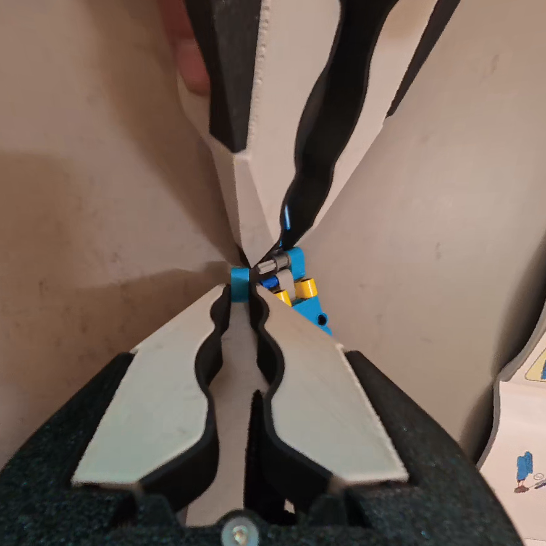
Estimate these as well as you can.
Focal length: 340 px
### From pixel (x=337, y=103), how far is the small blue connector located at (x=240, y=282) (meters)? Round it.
0.07

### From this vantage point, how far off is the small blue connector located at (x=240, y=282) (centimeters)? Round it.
15

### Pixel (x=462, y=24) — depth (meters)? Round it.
0.16

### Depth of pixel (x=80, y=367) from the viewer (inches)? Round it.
7

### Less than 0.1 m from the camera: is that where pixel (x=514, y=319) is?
no

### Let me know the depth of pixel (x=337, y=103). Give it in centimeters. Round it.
13

